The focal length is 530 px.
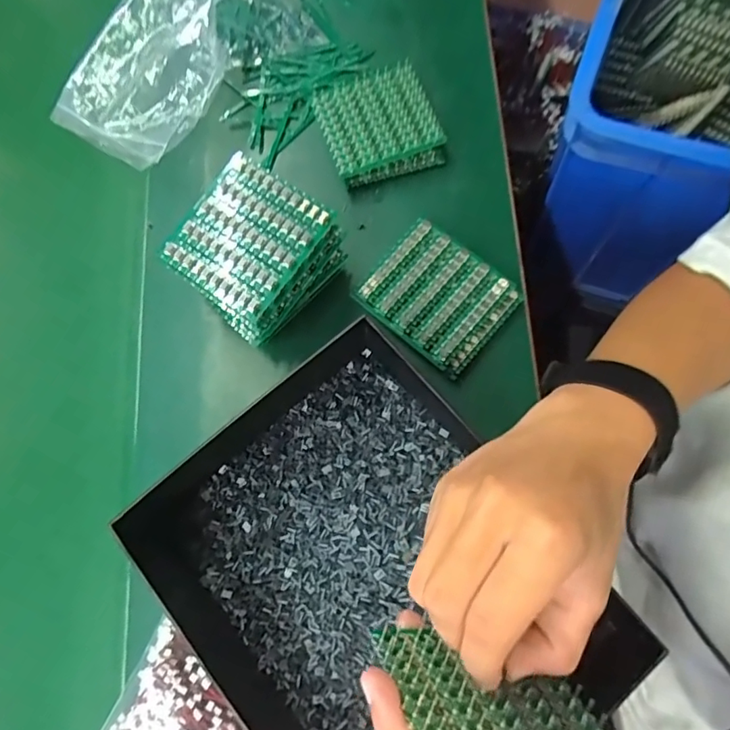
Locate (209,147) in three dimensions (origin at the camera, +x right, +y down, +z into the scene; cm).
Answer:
(-13.3, -18.6, 45.0)

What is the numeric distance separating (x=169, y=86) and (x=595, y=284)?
60.8 centimetres

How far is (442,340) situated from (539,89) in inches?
26.82

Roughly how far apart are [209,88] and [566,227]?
454mm

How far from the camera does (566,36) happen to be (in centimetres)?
96.0

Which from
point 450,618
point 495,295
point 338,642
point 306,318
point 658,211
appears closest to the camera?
point 450,618

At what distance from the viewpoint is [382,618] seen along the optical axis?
0.29 m

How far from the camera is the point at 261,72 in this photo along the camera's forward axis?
458mm

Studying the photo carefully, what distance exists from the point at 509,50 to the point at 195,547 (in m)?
0.84

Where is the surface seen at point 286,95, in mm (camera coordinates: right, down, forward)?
(-68, -231, 452)

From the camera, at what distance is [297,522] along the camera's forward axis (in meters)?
0.32

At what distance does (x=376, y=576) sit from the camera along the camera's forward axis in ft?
0.98

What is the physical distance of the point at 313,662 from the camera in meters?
0.30

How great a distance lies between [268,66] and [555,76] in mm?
690

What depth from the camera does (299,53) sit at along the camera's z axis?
462 millimetres

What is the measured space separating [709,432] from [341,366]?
0.874 feet

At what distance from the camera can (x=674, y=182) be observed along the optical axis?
1.708ft

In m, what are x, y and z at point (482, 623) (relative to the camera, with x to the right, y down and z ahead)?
(0.043, 0.095, 0.192)

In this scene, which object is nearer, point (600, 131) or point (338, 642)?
point (338, 642)

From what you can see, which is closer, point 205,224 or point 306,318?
point 205,224

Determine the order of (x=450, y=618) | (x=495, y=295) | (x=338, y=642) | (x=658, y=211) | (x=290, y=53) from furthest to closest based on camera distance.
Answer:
(x=658, y=211), (x=290, y=53), (x=495, y=295), (x=338, y=642), (x=450, y=618)

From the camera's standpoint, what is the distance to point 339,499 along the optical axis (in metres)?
0.32

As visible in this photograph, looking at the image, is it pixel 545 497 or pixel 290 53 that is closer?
pixel 545 497
